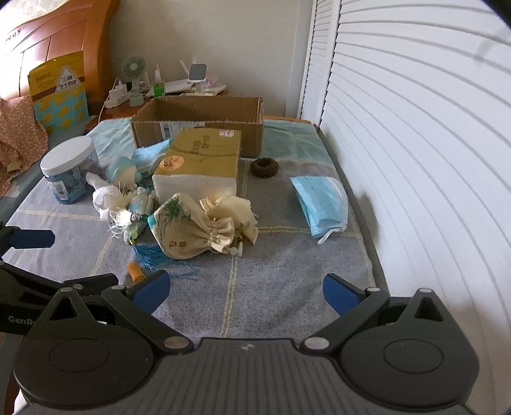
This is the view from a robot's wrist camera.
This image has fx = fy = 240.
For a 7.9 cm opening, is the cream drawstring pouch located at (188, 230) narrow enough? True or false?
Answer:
true
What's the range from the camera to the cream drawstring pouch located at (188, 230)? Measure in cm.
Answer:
approximately 23.3 cm
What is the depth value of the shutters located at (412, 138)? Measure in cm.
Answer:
approximately 19.9 cm
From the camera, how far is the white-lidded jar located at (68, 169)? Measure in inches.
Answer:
approximately 10.4 in
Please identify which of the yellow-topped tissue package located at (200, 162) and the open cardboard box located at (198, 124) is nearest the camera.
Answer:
the yellow-topped tissue package
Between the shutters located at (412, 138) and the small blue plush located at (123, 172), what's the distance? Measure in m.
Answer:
approximately 0.360 m
